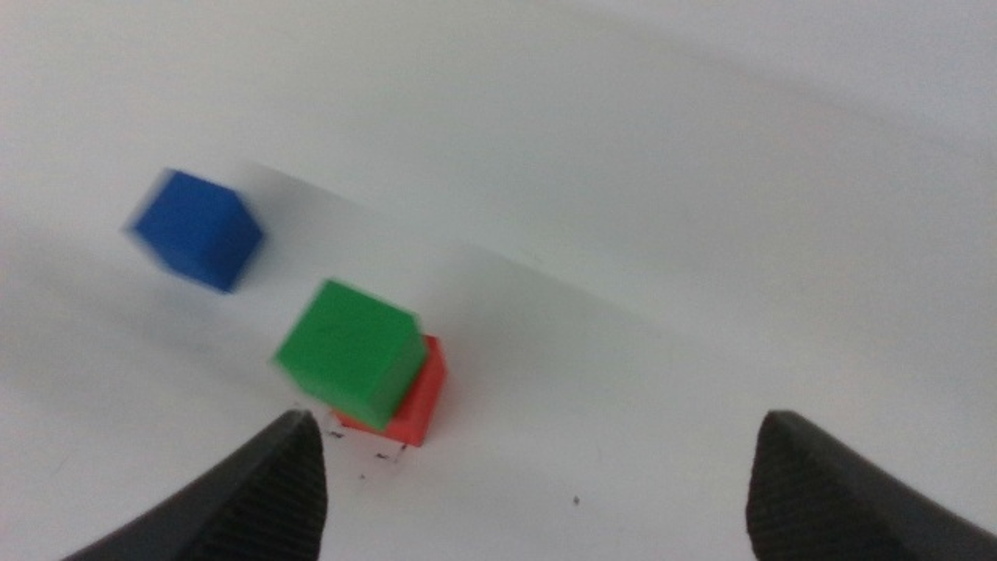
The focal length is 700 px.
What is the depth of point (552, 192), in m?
0.498
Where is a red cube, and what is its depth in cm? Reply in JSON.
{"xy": [407, 429], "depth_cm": 38.9}
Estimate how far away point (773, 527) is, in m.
0.109
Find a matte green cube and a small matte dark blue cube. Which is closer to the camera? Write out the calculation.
Matte green cube: pixel (351, 356), depth: about 33.3 cm
Small matte dark blue cube: pixel (198, 228), depth: about 42.3 cm
Comparison: 33.3 < 42.3
Answer: matte green cube
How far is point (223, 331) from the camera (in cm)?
45.2
